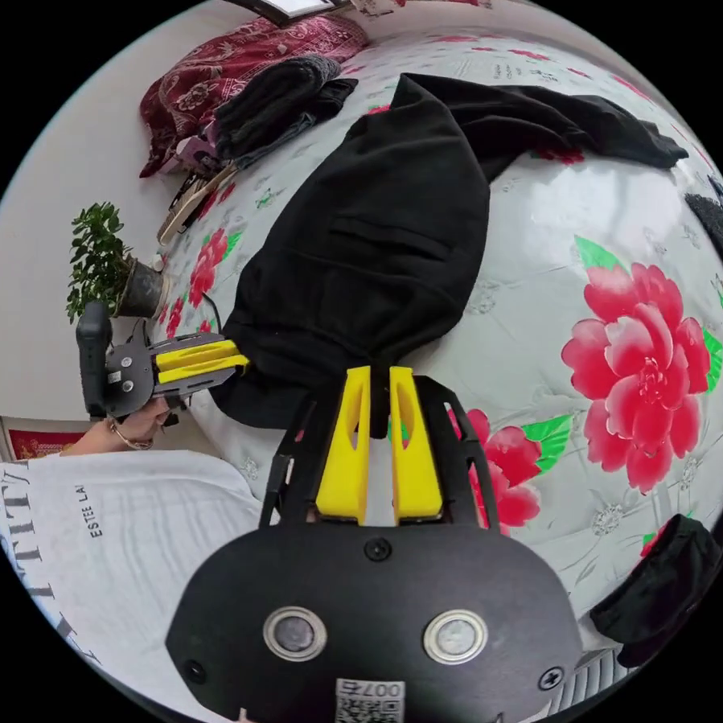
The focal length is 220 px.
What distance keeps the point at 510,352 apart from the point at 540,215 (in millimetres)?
159

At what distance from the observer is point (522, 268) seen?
170 mm

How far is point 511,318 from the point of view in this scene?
0.173m

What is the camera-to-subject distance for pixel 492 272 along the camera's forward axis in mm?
184

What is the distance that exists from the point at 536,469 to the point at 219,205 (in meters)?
0.951

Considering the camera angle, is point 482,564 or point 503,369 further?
point 503,369

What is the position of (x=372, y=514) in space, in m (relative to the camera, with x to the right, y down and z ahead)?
(0.011, 0.161, 0.205)

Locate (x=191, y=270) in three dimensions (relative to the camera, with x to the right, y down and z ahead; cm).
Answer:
(-52.3, -28.6, 55.3)

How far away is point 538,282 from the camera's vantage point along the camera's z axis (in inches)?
6.37

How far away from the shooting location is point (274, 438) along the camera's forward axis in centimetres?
28.4

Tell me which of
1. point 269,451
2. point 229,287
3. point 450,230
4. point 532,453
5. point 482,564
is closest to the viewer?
point 482,564

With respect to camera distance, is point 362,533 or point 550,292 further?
point 550,292

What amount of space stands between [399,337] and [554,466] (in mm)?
182

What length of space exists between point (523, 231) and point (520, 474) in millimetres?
233

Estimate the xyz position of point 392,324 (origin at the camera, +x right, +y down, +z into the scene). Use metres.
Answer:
(0.027, -0.032, 0.194)

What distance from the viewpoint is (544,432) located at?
146mm

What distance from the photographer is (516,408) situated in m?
0.162

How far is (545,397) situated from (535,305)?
0.269 feet

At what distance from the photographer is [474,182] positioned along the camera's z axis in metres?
0.178

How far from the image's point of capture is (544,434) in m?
0.146

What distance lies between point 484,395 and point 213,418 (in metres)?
0.442

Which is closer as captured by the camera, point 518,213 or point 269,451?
point 518,213

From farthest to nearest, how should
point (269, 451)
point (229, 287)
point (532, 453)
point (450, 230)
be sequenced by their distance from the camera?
point (229, 287) > point (269, 451) > point (450, 230) > point (532, 453)
